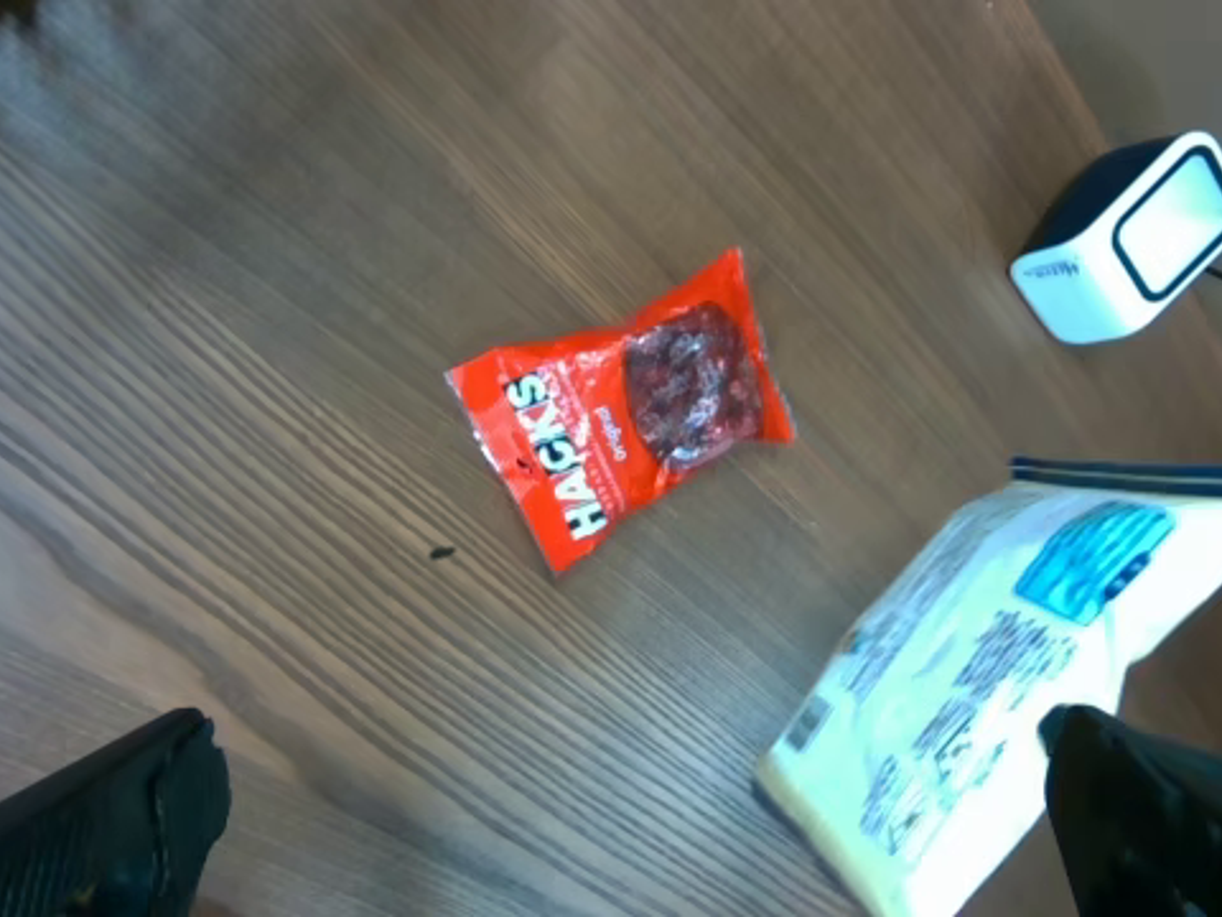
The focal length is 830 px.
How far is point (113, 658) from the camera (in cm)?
35.1
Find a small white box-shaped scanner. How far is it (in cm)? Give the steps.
Position in the image: (1141, 220)
Edge pixels: (1078, 178), (1182, 287)
Span in pixels = √((1182 − 1078)² + (287 − 178)²) = 151 px
Real span ≈ 9.9 cm
Distance from the camera = focal length × real span ÷ span in pixels = 830 × 9.9 ÷ 151 = 54.4 cm
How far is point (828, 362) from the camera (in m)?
0.505
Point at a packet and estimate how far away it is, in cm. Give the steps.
Position in the image: (612, 406)
Edge pixels: (499, 474), (763, 342)
Span in pixels = √((763 − 499)² + (474 − 342)²) = 295 px
Real span ≈ 15.6 cm
Distance from the camera = focal length × real span ÷ span in pixels = 830 × 15.6 ÷ 295 = 43.9 cm
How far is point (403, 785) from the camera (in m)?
0.412
